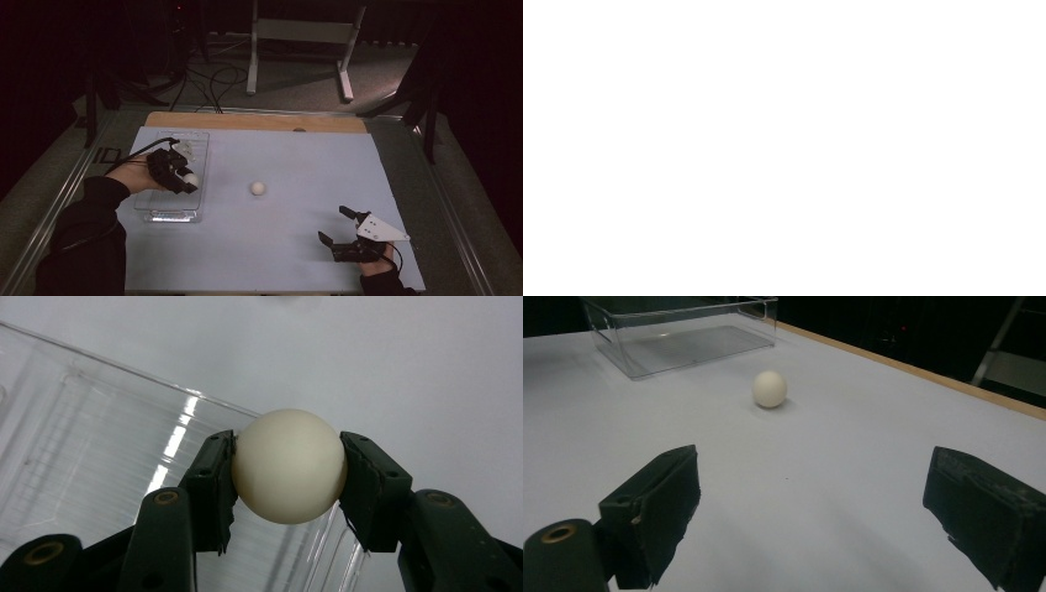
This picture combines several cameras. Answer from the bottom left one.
- Please tell me the depth of the ball near (288, 465) as seen from the camera. Report lengths in inches.
- 2.9 inches
- How far is the point at (133, 443) from me, looking through this camera? Report lengths in inches.
- 8.6 inches
- Report the depth value at the point at (16, 371). Report lengths in inches.
- 8.9 inches
- Compute the depth of the point at (156, 375) in camera coordinates. Report lengths in inches.
- 8.8 inches
- What's the depth to the point at (311, 313)? Report lengths in inches.
- 9.0 inches
